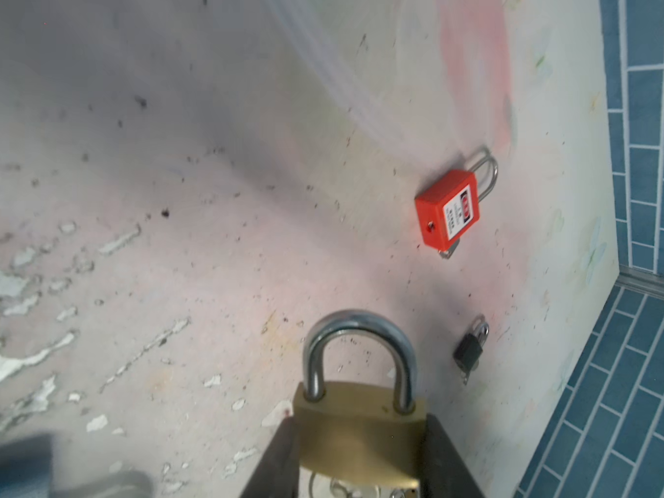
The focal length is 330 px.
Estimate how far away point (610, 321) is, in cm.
71.3
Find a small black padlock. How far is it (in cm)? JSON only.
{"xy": [468, 351], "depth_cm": 32.5}
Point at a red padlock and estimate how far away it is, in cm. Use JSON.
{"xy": [448, 214], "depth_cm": 23.2}
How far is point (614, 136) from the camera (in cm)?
48.8
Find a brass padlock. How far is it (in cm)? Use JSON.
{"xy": [357, 423], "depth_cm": 8.5}
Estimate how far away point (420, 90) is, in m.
0.214
